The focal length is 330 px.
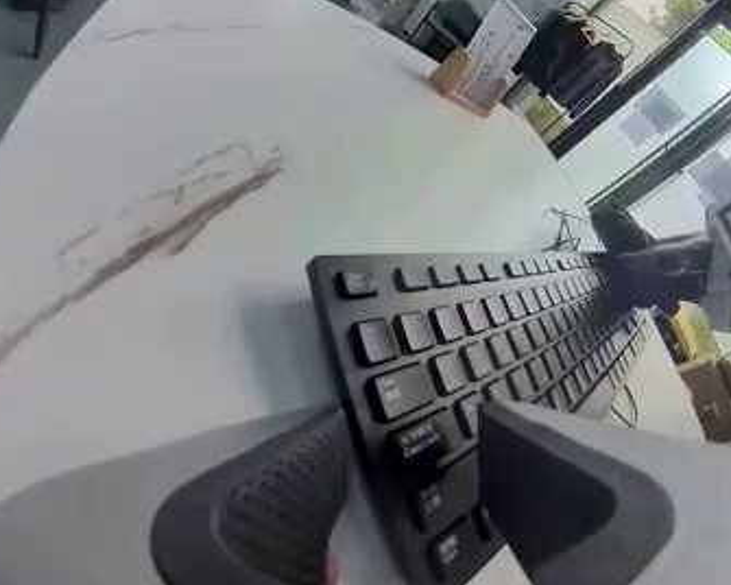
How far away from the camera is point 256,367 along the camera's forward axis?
11.3 cm

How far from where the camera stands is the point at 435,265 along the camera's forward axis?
133 millimetres

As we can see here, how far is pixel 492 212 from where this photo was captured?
26.6 centimetres

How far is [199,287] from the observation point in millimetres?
115

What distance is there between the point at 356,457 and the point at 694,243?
1.255 ft

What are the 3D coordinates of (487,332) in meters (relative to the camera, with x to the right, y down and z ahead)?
(0.052, 0.018, 0.134)

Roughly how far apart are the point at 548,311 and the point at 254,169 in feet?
0.557

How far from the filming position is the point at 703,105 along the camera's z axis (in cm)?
153.2

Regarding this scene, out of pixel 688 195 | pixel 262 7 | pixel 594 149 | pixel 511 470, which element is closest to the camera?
pixel 511 470

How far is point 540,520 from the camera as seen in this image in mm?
64

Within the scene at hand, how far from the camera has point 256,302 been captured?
0.406 feet

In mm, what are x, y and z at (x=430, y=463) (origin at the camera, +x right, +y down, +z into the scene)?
(21, 60, 108)

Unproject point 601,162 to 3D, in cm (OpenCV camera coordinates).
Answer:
(210.6, -113.6, 234.3)

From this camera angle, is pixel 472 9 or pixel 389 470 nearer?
pixel 389 470

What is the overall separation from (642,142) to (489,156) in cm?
295.9

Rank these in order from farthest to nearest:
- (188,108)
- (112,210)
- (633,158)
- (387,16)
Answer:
(387,16), (633,158), (188,108), (112,210)

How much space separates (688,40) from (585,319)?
352.3 centimetres

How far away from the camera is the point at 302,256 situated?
0.145m

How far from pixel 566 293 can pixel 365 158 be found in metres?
0.158

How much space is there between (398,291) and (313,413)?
2.12 inches

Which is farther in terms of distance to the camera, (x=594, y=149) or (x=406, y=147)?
(x=594, y=149)

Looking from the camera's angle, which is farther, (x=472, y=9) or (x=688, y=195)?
(x=472, y=9)

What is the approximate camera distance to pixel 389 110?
0.850 ft
